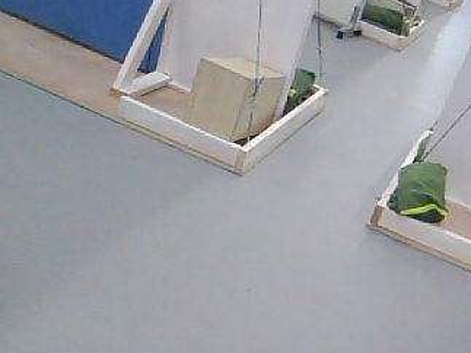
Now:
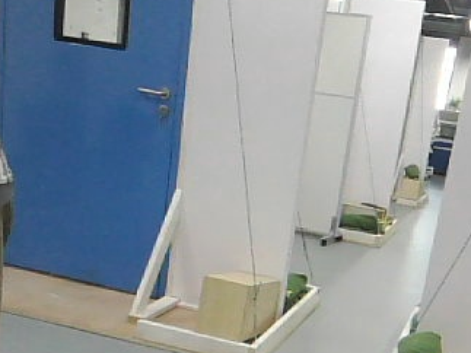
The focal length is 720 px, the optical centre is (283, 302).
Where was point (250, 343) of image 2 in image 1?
[241, 144]
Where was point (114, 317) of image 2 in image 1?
[95, 86]
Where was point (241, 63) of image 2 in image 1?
out of view
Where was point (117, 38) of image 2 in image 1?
out of view
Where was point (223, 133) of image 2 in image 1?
out of view
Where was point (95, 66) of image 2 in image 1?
out of view
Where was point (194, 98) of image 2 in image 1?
out of view
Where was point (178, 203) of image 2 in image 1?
out of view
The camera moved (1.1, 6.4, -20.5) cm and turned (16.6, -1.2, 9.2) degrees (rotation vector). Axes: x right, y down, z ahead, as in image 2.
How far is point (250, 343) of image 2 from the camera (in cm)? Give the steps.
Match in image 1: (241, 144)
Lens distortion: small
Corrected for the turn = (241, 144) rotated by (-16.6, 1.2, -9.2) degrees = (249, 362)
Disparity in y = 362 - 343 = 19 px
Pixels from centre = 362 - 302 = 60 px
Depth = (focal length · move down - pixels from centre · move ahead) / disparity = (720 · 6.4 - 60 · (-20.5)) / 19 = (4608 - (-1230)) / 19 = 5838 / 19 = 307.3 cm
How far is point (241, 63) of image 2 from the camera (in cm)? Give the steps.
Match in image 1: out of view, so can't triangulate
Depth ≈ 321.0 cm
